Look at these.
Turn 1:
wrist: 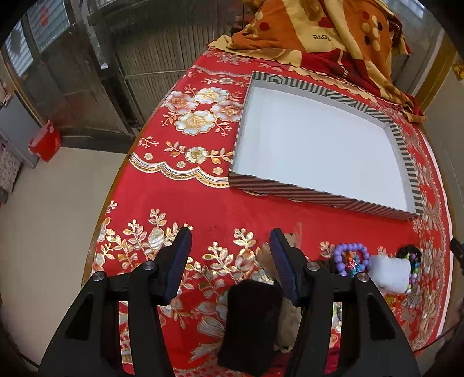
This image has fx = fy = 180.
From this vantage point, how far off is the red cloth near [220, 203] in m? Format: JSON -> {"answer_m": 0.208}
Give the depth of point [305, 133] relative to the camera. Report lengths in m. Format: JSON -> {"answer_m": 0.254}
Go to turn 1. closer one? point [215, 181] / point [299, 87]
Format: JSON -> {"answer": "point [215, 181]"}
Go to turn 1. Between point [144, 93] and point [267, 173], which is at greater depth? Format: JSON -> {"answer": "point [144, 93]"}
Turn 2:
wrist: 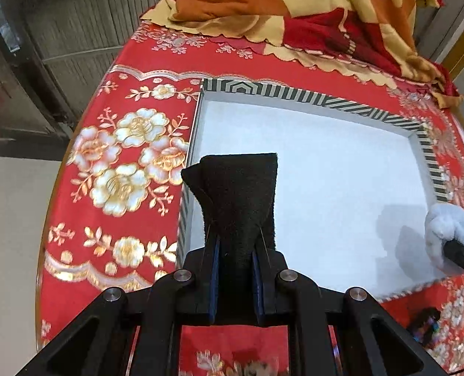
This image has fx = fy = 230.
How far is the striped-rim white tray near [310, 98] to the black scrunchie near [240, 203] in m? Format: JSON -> {"answer_m": 0.195}
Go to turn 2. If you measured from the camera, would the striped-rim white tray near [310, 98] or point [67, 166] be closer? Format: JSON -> {"answer": "point [67, 166]"}
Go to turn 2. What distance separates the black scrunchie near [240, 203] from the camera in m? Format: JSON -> {"answer_m": 0.115}
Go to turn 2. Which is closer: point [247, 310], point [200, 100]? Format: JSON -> {"answer": "point [247, 310]"}
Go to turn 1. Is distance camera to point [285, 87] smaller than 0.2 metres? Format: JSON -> {"answer": false}
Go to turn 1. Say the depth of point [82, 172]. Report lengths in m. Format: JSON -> {"answer_m": 1.183}
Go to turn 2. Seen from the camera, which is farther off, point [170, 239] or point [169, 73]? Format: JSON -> {"answer": "point [169, 73]"}
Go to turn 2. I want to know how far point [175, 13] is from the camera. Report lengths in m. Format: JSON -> {"answer_m": 0.311}
